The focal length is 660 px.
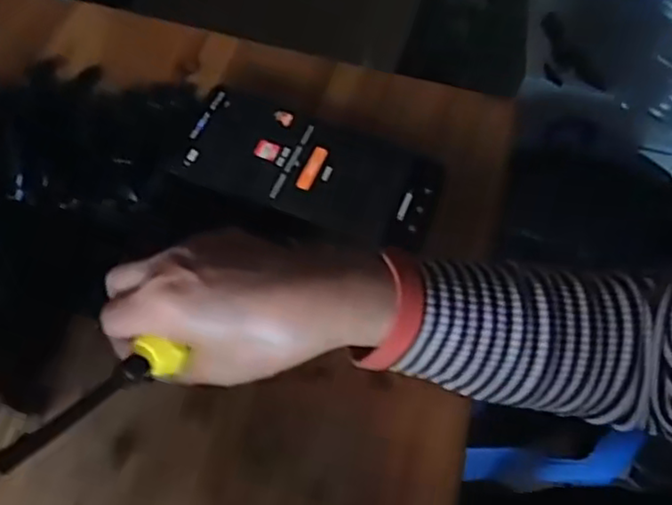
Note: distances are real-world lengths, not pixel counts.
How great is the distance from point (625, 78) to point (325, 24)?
1.383ft

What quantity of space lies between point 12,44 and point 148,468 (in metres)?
0.318

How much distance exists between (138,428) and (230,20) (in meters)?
0.639

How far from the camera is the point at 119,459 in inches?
12.68

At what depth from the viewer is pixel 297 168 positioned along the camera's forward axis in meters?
0.405

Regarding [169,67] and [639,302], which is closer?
[639,302]

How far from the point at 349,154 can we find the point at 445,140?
0.090m

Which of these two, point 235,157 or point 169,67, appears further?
point 169,67

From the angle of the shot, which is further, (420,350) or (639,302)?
(639,302)

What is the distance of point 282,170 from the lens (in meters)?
0.405

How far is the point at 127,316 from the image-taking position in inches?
11.71

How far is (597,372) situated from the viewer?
335 mm

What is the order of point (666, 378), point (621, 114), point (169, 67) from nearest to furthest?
point (666, 378) → point (169, 67) → point (621, 114)

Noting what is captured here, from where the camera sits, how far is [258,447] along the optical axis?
32.4 centimetres

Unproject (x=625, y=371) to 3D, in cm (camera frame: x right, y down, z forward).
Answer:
(14.8, 6.1, 33.6)

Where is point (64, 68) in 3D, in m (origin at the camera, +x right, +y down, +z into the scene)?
(-0.188, -0.127, 0.453)

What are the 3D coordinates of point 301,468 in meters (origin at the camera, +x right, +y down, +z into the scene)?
(-0.017, 0.106, 0.321)

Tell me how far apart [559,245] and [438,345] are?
0.404 m

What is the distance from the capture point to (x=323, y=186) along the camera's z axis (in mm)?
402

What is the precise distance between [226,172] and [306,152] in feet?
0.169

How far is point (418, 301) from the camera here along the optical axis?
0.977ft

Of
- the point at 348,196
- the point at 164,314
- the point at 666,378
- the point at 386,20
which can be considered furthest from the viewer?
the point at 386,20

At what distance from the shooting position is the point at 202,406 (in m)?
0.333
